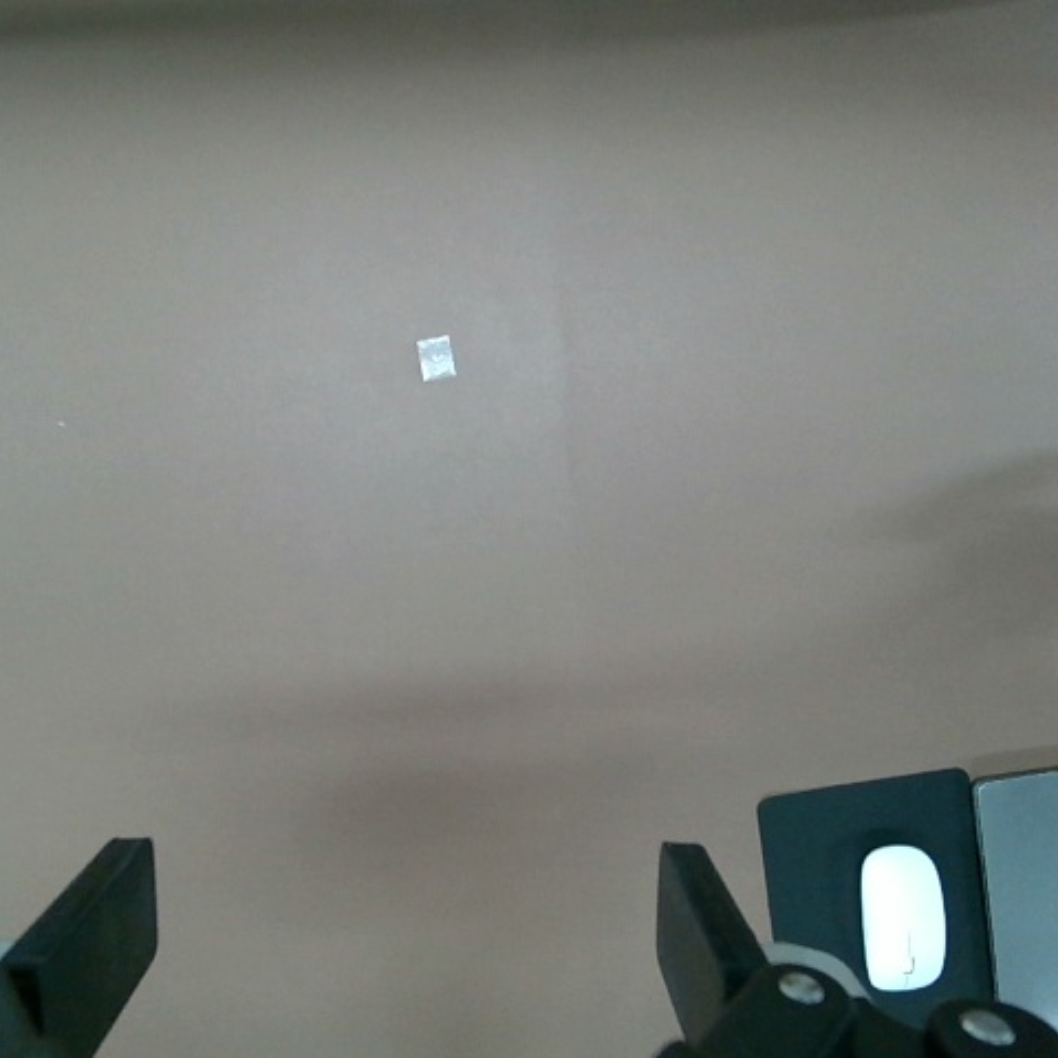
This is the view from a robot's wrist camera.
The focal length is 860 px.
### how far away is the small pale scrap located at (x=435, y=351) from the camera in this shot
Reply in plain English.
Measured from the camera, the small pale scrap located at (x=435, y=351) is 62.1 centimetres away.

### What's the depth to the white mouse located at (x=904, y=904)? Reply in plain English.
The range from the camera to the white mouse located at (x=904, y=904) is 63.0 centimetres.

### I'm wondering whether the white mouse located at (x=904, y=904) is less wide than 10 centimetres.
yes

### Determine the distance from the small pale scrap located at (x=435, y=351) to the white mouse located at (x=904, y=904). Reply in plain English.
Measured in 3D, the distance from the small pale scrap located at (x=435, y=351) to the white mouse located at (x=904, y=904) is 53.7 centimetres.

